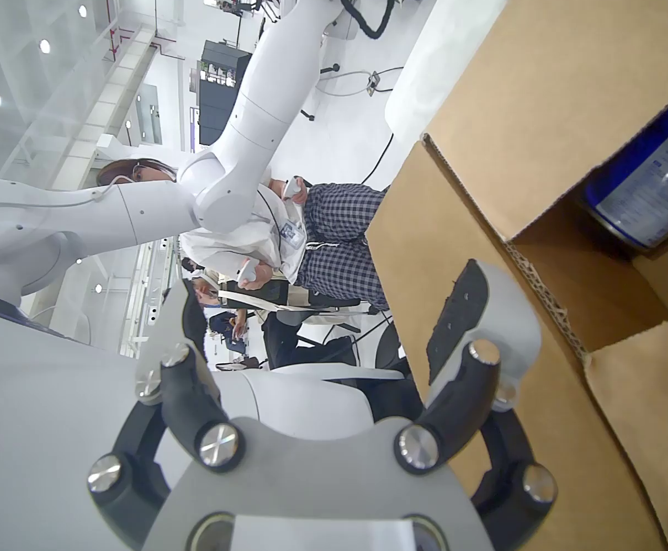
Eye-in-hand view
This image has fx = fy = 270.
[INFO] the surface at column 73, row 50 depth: 355 cm.
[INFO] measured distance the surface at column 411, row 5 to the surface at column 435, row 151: 186 cm.
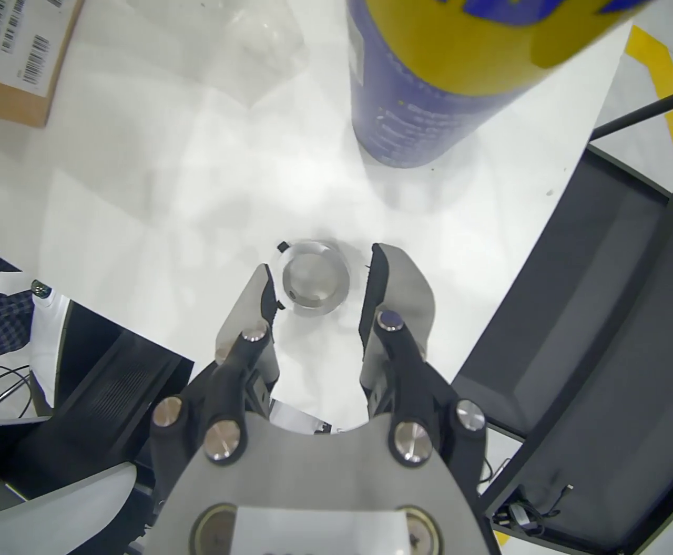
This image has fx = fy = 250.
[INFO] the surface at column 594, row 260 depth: 67 cm.
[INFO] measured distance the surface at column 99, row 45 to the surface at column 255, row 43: 12 cm.
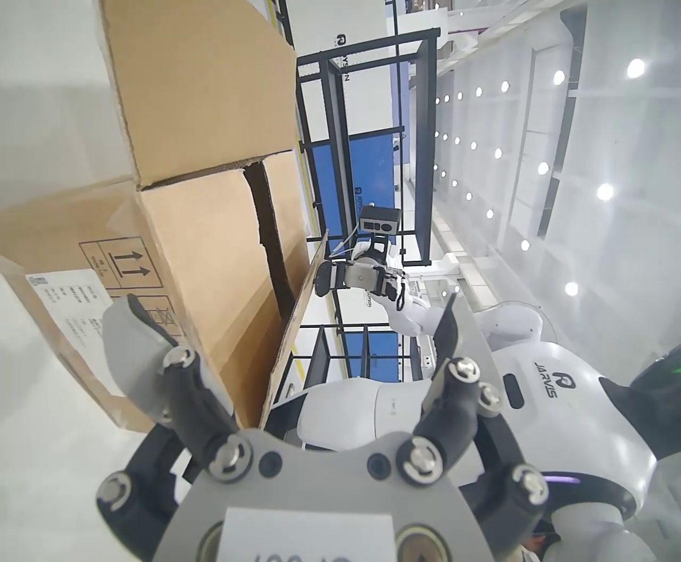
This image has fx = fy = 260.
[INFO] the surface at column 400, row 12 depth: 223 cm.
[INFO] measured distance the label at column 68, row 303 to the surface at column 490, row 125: 659 cm.
